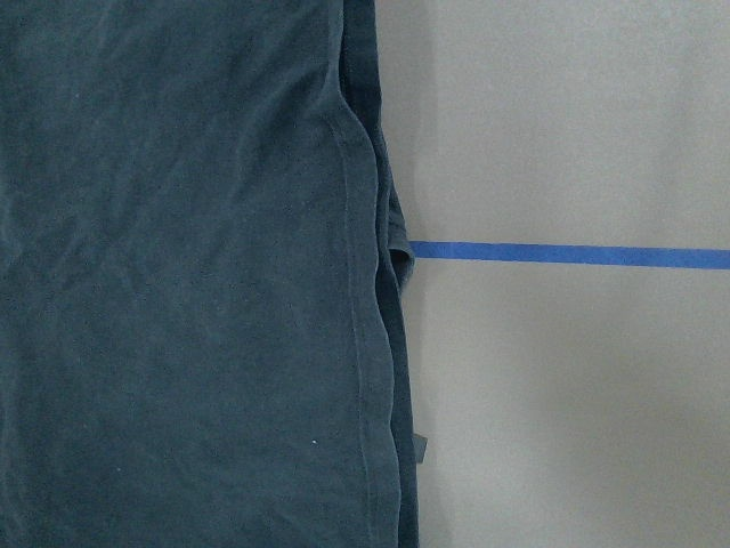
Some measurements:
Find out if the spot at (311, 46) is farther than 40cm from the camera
Nope

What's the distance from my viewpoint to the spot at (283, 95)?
30.8cm

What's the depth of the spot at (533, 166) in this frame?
28.3cm

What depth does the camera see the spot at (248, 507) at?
35.4cm

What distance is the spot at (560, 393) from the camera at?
29.6cm

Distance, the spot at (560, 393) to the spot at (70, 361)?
33.1cm

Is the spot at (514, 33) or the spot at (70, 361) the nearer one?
The spot at (514, 33)

